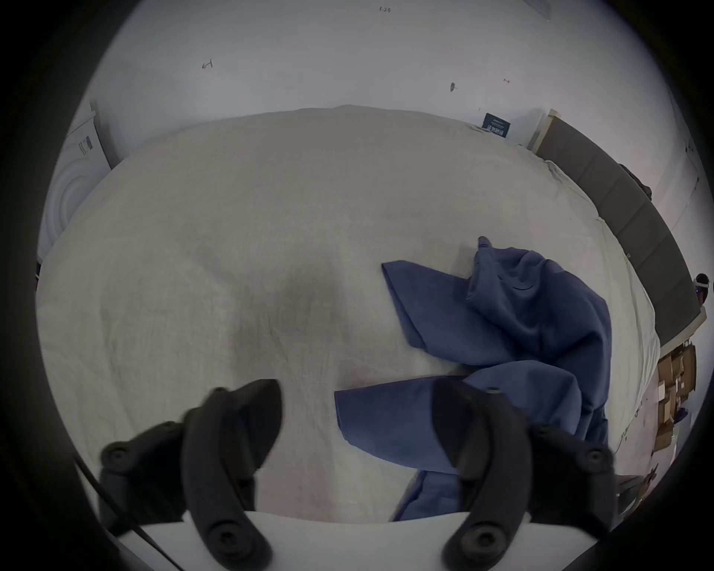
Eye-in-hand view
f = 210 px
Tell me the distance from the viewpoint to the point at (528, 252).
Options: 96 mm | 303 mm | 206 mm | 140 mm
206 mm
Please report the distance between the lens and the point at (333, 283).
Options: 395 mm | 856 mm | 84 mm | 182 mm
182 mm
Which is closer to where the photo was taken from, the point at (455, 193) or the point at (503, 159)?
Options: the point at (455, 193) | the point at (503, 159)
the point at (455, 193)
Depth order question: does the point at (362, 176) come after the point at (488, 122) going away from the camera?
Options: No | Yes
No
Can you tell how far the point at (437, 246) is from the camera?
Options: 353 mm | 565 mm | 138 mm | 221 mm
221 mm
